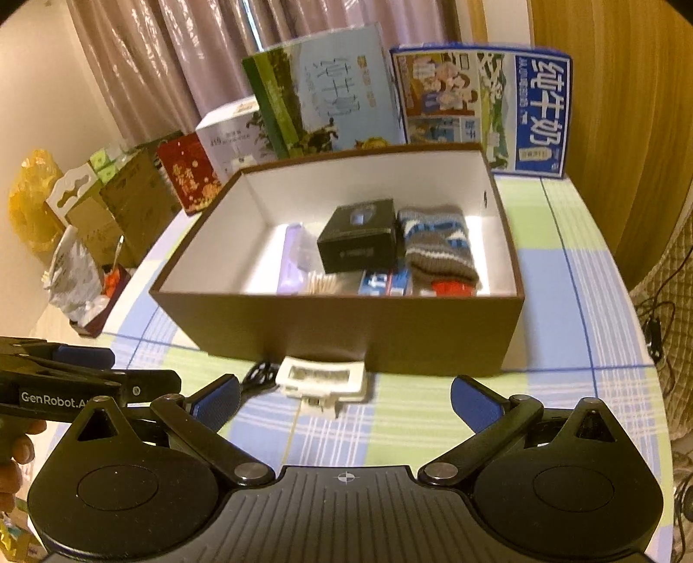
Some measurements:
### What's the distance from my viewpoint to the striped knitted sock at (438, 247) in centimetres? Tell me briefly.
34.7 centimetres from the camera.

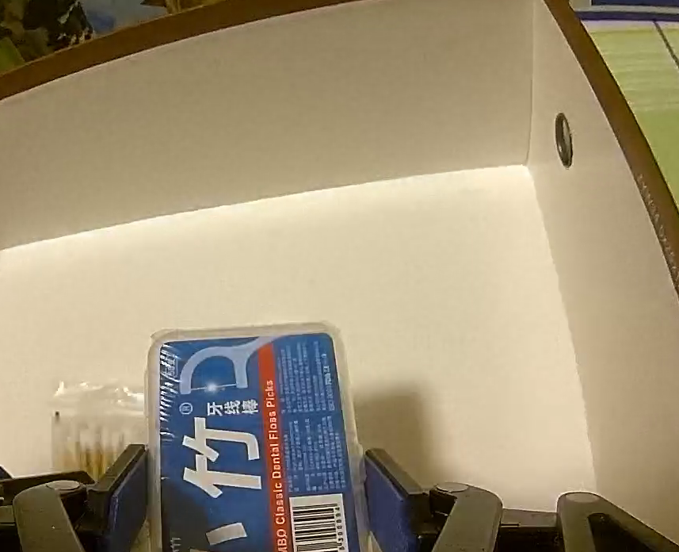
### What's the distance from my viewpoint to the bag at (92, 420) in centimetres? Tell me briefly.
23.0 centimetres from the camera.

